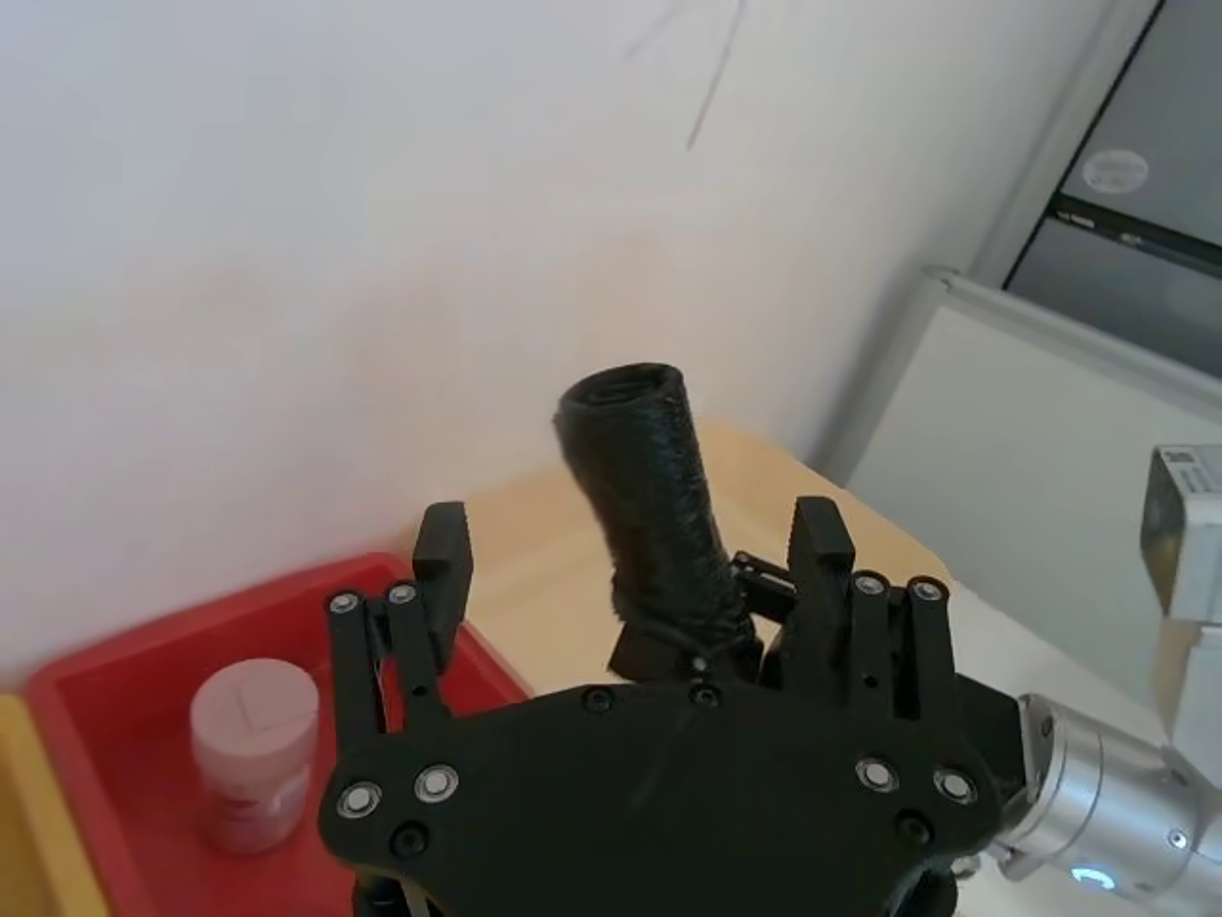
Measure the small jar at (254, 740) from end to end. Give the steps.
Actual size ≈ 8.9 cm
Edges: (254, 660), (254, 853)
Apparent size = 853 − 660 = 193 px
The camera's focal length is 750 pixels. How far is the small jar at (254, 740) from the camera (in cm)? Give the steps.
Depth = focal length × actual size ÷ apparent size = 750 × 8.9 ÷ 193 = 34.6 cm
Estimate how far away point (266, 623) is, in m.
0.390
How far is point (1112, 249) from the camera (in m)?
0.821
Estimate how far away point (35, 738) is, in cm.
29.8
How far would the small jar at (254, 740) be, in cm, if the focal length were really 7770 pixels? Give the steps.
Depth = focal length × actual size ÷ apparent size = 7770 × 8.9 ÷ 193 = 358.3 cm
